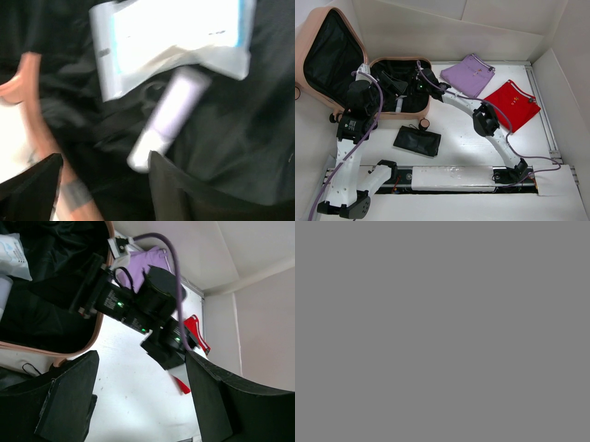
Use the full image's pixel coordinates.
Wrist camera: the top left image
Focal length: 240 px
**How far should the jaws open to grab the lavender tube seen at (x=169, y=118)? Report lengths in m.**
roughly 0.036 m

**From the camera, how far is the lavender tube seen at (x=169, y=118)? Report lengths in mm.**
I'd say 240 mm.

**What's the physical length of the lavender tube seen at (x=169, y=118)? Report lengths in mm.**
Maybe 123 mm.

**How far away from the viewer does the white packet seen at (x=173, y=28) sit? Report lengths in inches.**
Estimated at 8.5 in.

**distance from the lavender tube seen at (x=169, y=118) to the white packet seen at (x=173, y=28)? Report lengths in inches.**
3.3 in

